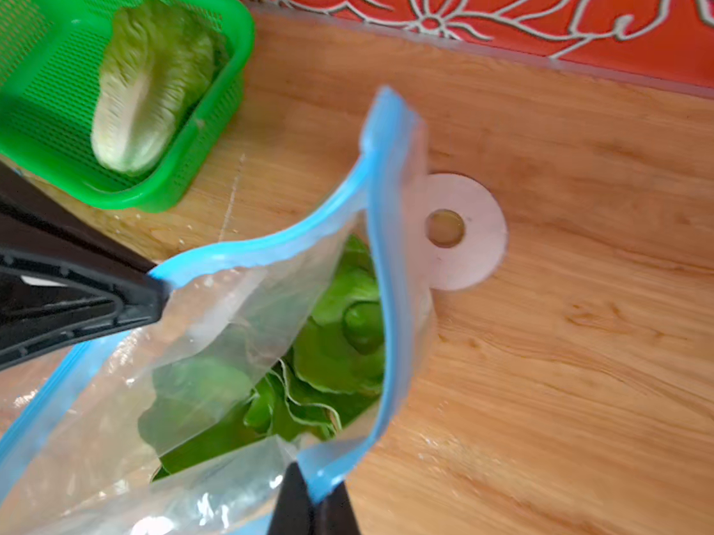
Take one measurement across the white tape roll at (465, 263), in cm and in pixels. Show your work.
Real size ≈ 11.5 cm
Edges: (465, 177), (465, 287)
Size in pixels = 287 − 177 = 110 px
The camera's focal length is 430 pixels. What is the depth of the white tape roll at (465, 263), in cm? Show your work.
Depth = focal length × real size ÷ size in pixels = 430 × 11.5 ÷ 110 = 45.0 cm
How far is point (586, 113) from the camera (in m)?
0.50
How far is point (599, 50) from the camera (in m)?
0.52
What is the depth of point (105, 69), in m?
0.47
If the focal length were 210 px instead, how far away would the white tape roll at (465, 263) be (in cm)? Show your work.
Depth = focal length × real size ÷ size in pixels = 210 × 11.5 ÷ 110 = 22.0 cm
